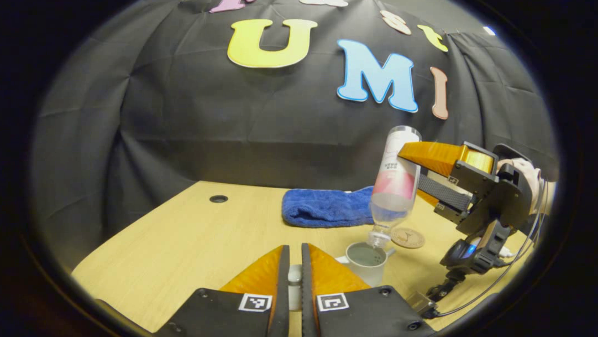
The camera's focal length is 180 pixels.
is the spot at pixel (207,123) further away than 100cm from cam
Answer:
no
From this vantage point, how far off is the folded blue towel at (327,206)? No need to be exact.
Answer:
about 45cm
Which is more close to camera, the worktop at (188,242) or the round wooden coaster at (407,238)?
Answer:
the worktop
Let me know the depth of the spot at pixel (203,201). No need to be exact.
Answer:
about 46cm
